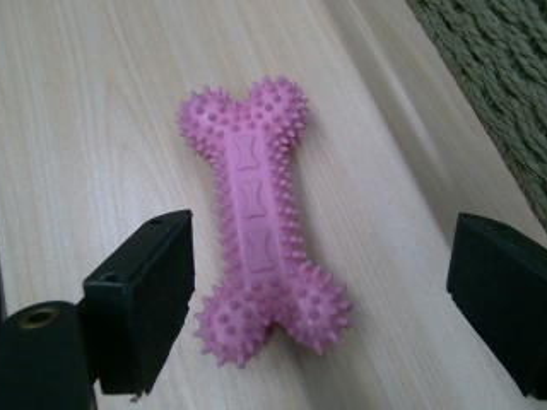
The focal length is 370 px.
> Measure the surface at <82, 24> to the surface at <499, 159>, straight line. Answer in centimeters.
23.5 cm.
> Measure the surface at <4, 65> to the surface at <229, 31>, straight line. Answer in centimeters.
12.6 cm.
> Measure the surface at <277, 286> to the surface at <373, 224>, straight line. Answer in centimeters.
5.8 cm.
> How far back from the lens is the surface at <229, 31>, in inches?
8.1 in.
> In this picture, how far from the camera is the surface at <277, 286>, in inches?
5.2 in.
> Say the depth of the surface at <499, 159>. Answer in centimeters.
17.2 cm.
